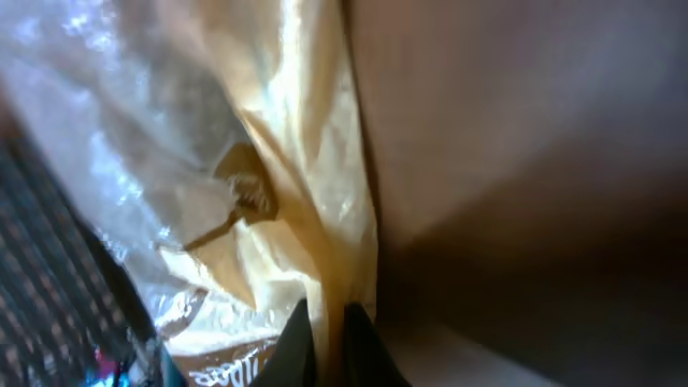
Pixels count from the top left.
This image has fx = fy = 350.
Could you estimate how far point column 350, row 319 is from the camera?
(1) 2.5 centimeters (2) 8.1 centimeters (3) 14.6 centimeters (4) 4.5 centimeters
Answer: (2) 8.1 centimeters
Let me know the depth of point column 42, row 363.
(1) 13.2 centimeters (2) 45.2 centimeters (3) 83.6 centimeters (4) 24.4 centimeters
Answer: (2) 45.2 centimeters
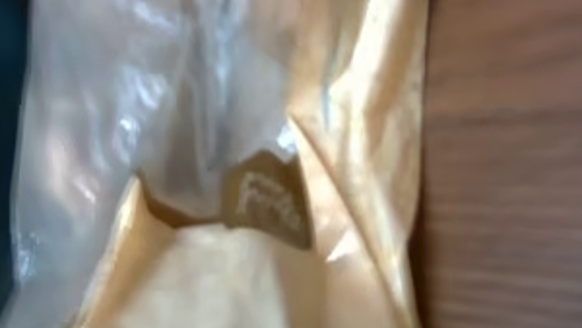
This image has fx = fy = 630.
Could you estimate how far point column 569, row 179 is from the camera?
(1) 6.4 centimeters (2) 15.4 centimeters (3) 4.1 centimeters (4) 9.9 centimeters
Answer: (4) 9.9 centimeters
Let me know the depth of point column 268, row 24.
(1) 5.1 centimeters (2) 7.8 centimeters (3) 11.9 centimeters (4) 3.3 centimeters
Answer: (3) 11.9 centimeters
